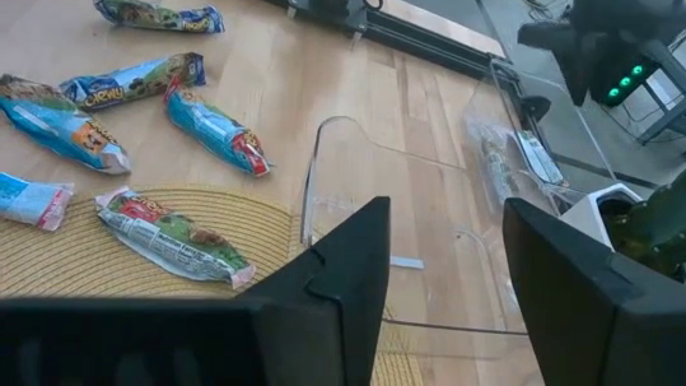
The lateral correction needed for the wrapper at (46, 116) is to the left.
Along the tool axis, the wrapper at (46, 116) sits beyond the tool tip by 22.3 cm.
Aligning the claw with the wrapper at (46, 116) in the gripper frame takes 30.2 cm to the left and 3.1 cm down.
